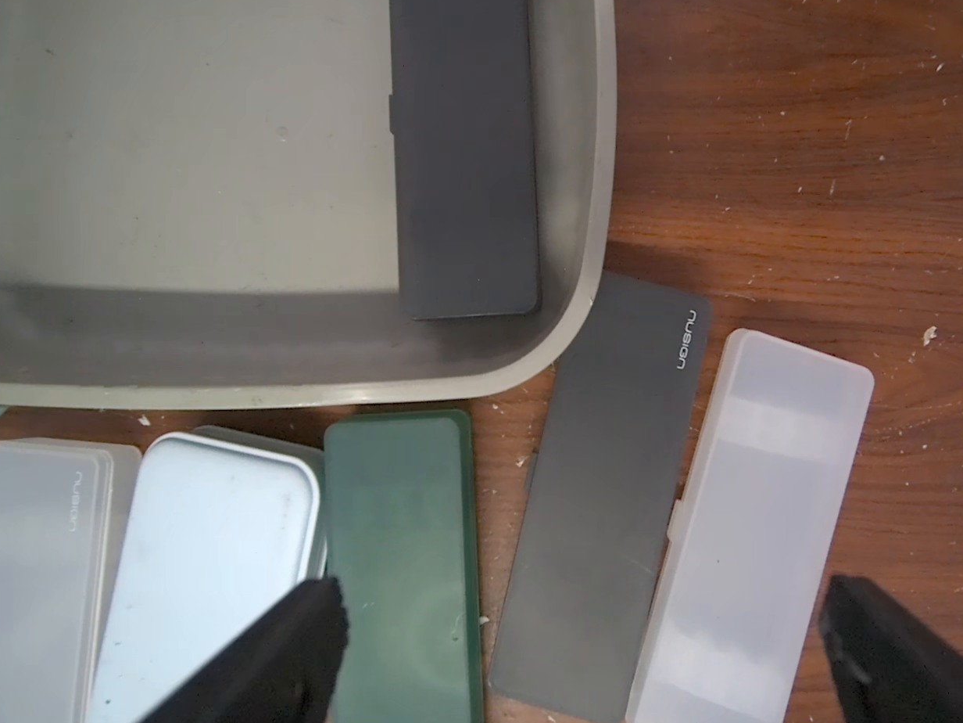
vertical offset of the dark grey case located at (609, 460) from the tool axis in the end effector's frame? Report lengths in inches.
3.4 in down

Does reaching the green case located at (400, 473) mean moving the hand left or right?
left

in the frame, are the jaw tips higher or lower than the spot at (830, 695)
higher

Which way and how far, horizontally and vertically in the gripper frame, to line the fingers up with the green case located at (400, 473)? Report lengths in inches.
3.1 in left, 3.6 in down

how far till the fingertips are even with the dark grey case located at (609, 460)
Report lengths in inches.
5.4 in

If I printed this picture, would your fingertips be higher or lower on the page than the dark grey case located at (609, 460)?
lower

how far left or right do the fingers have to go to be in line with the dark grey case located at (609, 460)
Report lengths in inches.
0.9 in right

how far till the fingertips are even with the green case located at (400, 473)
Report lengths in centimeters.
13.3 cm

